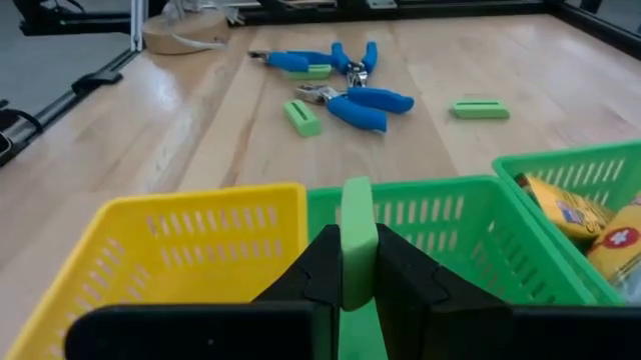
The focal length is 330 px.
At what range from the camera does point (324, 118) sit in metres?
0.346

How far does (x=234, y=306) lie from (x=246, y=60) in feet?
1.617

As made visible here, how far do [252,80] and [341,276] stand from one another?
398 mm

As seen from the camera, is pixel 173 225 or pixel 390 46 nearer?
pixel 173 225

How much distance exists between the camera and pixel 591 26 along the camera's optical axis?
19.61 inches

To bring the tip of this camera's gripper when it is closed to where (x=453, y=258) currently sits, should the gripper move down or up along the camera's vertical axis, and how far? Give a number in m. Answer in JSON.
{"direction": "down", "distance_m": 0.029}

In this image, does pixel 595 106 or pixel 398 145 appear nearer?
pixel 398 145

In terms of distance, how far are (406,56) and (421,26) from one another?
141mm

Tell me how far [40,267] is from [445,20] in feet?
2.149

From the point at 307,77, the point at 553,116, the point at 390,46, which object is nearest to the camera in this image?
the point at 553,116

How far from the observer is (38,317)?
0.130m

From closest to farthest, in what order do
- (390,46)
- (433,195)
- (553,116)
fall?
(433,195) → (553,116) → (390,46)

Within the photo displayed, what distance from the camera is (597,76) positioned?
0.392 meters

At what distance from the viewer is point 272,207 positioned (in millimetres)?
184

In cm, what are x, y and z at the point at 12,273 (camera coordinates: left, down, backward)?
(20.6, 6.1, -21.4)

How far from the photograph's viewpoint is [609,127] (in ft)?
1.017

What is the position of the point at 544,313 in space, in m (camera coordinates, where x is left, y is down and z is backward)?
(-0.024, 0.014, -0.034)

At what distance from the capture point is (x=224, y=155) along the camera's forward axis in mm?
304

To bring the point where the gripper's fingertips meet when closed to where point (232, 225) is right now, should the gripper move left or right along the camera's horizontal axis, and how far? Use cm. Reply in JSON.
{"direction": "left", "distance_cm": 6.2}

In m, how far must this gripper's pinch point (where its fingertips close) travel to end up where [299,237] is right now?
0.047

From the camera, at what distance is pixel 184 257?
199 mm

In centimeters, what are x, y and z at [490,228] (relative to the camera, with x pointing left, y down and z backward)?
(-9.4, 2.6, -18.1)

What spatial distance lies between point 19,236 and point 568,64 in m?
0.612

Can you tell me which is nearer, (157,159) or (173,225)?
(173,225)

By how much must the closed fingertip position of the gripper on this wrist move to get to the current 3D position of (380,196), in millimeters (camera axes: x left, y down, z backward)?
(-21, -11, -65)

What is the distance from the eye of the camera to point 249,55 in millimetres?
476

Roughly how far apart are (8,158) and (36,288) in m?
0.184
